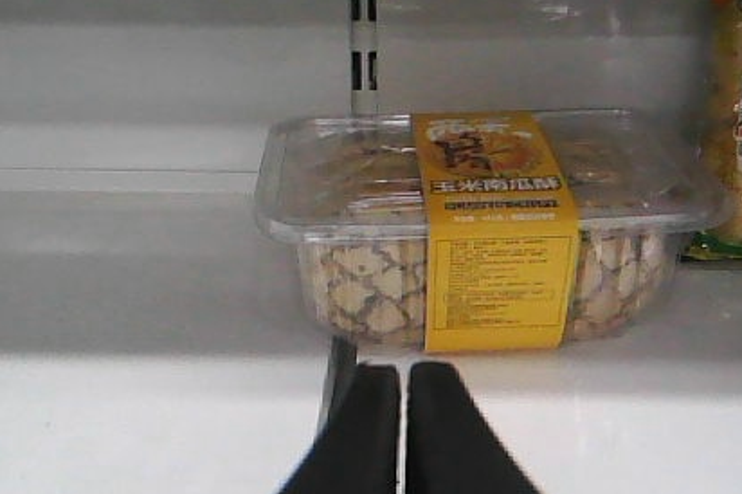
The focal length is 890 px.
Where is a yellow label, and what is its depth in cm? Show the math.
Location: (499, 202)
Edge pixels: (430, 233), (577, 225)
Size in the image = sqrt((577 - 430)^2 + (233 - 225)^2) = 147 px
True size ≈ 7.0 cm
Depth = focal length * true size / size in the image = 890 * 7.0 / 147 = 42.4 cm
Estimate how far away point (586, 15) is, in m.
0.592
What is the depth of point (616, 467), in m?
0.399
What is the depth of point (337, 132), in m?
0.534
